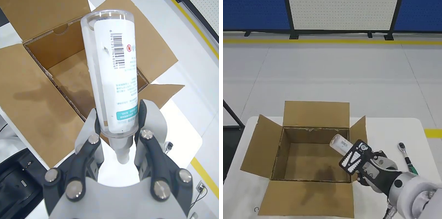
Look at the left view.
Estimate the distance between the camera and pixel [152, 170]. Tell me briefly.
Answer:
Around 64 mm.
So how far away from us is the bottle at pixel [115, 72] in this picture? Tell me briefly.
Answer:
About 83 mm.
Which is the far one, pixel [73, 61] or pixel [194, 39]? Answer in a sentence.
Answer:
I think pixel [194, 39].
How far is it from the bottle at pixel [115, 72] over to pixel [73, 61]? Answer in a sentence.
Answer:
That's roughly 464 mm.
